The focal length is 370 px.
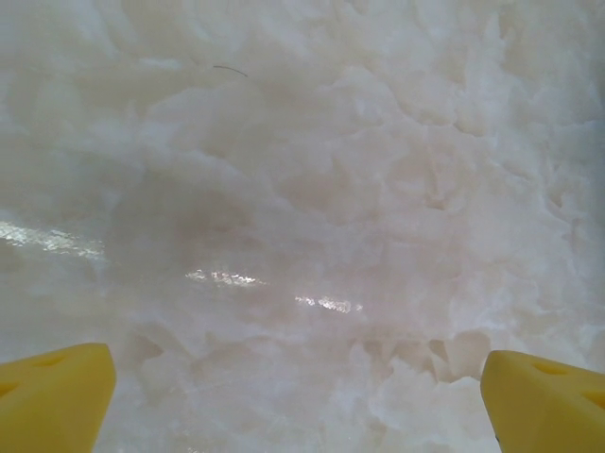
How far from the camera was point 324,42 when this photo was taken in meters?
0.166

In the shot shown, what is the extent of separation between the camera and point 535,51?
0.211m

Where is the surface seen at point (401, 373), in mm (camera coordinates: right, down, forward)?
(49, 67, 173)

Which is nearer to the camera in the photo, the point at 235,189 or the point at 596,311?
the point at 235,189

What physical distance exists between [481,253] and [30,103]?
206mm

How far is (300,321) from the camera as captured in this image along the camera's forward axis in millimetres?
157

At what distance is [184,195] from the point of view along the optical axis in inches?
5.63

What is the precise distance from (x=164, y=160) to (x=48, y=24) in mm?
60

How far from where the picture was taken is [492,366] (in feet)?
0.294

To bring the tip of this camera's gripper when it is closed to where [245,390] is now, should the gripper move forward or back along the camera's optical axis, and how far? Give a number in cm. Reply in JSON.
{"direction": "forward", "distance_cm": 5.4}

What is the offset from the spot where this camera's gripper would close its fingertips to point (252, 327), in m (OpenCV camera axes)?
(-0.018, 0.005, 0.056)

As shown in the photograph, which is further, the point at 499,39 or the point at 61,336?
the point at 499,39

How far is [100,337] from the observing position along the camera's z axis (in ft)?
0.431

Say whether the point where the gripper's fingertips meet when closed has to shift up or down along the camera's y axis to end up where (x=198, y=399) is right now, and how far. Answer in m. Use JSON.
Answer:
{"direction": "down", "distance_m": 0.031}

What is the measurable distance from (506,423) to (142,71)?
0.521ft

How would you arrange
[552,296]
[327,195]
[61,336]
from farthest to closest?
1. [552,296]
2. [327,195]
3. [61,336]

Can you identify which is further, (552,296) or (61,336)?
(552,296)

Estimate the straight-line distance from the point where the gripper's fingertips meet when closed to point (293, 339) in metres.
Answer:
0.063

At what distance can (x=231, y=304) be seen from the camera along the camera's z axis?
0.484 ft

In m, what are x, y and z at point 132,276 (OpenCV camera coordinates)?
(-0.060, 0.017, 0.136)

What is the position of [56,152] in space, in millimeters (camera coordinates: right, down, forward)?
(-84, -27, 129)

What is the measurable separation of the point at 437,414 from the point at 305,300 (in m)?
0.090

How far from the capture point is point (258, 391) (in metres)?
0.150

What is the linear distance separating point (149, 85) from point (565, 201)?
22.9 cm

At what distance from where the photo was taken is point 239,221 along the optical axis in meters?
0.150

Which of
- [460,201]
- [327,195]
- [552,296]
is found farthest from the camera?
[552,296]

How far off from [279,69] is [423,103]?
0.246 feet
